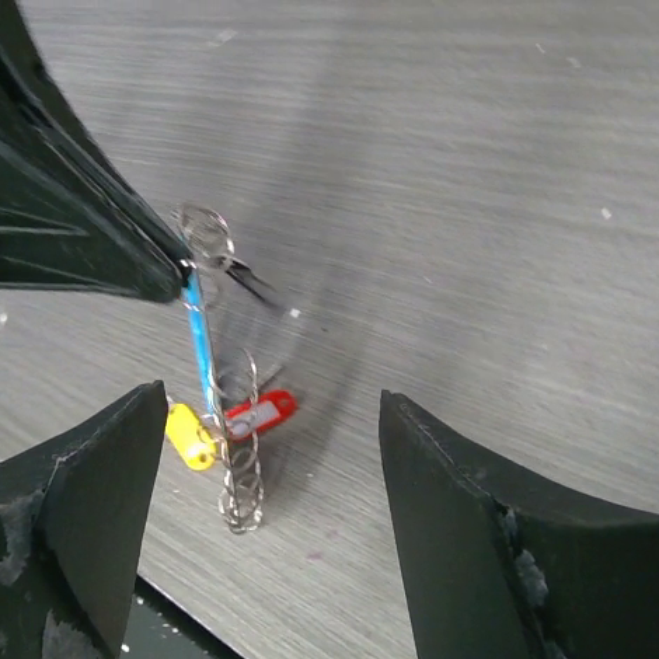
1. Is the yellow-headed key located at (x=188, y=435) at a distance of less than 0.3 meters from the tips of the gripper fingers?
Yes
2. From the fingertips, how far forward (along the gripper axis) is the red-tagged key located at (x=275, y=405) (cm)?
9.3
